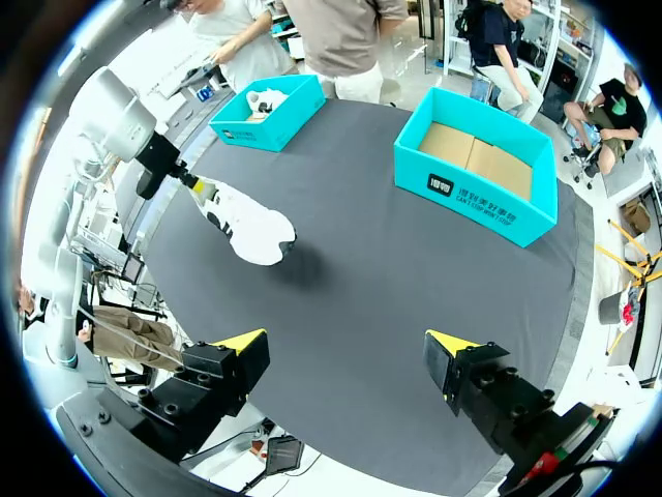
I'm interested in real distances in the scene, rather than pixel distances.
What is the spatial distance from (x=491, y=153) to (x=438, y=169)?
29.6 centimetres

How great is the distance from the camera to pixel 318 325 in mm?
449

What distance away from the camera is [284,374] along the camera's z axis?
1.401 ft

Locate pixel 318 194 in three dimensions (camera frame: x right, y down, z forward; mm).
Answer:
(-77, -159, 550)

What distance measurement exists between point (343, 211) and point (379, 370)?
1.206 feet

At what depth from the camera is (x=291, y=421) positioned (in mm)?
386

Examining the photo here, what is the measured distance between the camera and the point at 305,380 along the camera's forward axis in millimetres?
415

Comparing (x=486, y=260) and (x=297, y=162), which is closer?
(x=486, y=260)

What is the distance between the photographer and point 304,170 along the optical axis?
0.59 meters

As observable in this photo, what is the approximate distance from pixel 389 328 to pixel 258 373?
1.196 ft

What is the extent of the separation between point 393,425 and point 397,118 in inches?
33.09

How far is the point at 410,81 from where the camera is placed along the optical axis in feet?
5.95

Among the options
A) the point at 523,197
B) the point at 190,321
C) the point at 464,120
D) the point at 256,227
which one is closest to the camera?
the point at 256,227

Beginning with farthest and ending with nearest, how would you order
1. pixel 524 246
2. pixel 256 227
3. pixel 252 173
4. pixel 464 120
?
1. pixel 252 173
2. pixel 464 120
3. pixel 524 246
4. pixel 256 227

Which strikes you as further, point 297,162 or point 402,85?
point 402,85

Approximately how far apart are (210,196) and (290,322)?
0.33 metres

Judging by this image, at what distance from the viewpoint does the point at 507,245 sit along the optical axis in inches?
16.22

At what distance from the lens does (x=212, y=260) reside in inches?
22.20

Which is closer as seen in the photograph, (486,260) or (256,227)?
(256,227)

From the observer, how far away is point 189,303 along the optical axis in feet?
1.76

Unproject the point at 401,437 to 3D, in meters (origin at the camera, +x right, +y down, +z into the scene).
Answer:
(0.117, 0.393, 0.334)

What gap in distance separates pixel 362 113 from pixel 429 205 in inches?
16.52

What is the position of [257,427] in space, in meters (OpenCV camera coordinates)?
(-0.423, 0.805, 0.711)
